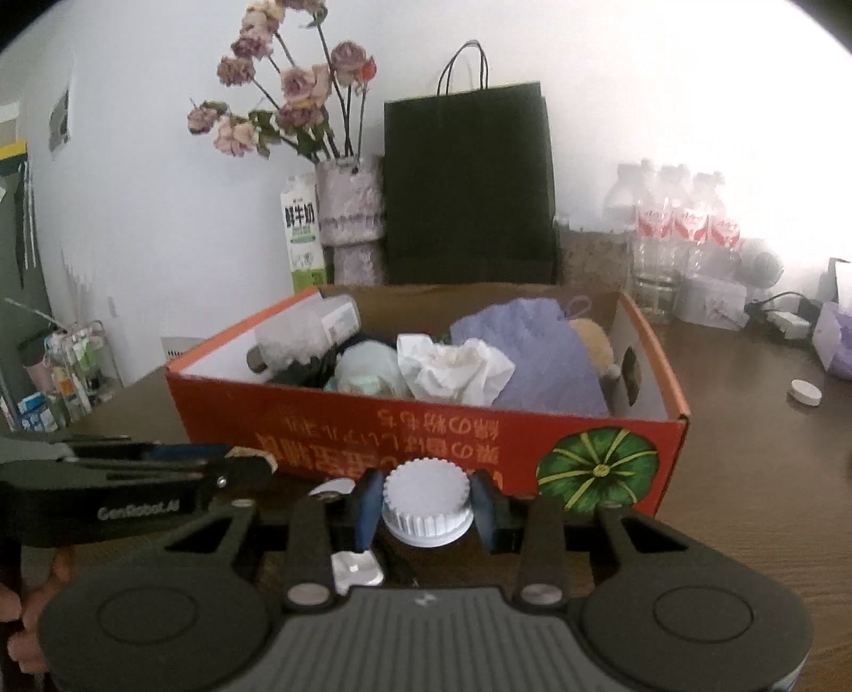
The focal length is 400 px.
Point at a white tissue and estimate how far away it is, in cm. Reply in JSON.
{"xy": [472, 373], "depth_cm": 24.6}
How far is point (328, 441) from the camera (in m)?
0.216
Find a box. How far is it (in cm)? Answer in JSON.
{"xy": [320, 436], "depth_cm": 21.6}
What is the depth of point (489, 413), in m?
0.175
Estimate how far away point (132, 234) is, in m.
1.009
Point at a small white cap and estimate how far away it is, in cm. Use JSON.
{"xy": [427, 493], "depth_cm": 13.2}
